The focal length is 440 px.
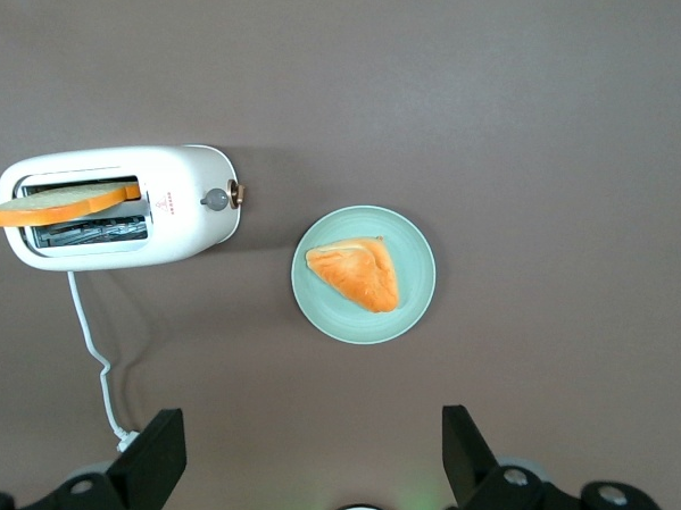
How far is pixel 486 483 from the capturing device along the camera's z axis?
0.311ft

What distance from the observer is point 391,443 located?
0.680 m

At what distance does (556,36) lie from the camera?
21.49 inches

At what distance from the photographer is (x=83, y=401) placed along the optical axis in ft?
2.270

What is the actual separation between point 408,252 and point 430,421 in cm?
27.0

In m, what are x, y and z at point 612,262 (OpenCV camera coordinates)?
(0.379, 0.011, 0.602)

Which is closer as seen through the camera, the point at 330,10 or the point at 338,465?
the point at 330,10

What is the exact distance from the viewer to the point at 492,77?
1.838 ft

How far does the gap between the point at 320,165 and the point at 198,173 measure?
7.06 inches

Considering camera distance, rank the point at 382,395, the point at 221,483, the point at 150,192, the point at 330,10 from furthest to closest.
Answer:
the point at 221,483 → the point at 382,395 → the point at 330,10 → the point at 150,192

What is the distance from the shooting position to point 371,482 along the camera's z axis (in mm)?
697

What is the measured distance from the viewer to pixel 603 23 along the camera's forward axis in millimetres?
540

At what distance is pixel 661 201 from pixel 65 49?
2.712 feet

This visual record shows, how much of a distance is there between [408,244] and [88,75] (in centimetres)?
49.2

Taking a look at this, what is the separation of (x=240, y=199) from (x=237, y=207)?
12 mm

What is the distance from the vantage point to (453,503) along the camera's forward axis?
0.696 metres

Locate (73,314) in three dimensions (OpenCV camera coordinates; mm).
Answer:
(-403, 89, 661)

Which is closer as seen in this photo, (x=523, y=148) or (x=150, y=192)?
(x=150, y=192)

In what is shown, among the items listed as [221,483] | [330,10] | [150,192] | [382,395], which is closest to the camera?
[150,192]

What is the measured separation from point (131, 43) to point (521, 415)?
76.5cm

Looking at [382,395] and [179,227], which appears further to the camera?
[382,395]

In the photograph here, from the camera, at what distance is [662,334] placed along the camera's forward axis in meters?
0.620

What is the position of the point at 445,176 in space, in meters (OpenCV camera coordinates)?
(0.141, -0.106, 0.590)
